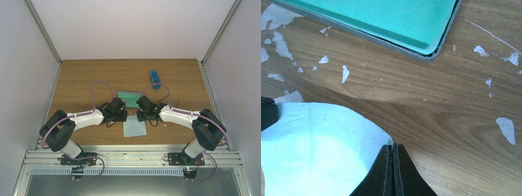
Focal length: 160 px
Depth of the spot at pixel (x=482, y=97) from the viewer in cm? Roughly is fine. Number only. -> 12
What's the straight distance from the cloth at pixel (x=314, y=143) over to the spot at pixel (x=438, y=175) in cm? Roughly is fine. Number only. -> 11
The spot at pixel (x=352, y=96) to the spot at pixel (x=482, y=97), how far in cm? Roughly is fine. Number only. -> 10
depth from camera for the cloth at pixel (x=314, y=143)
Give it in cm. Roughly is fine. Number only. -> 14
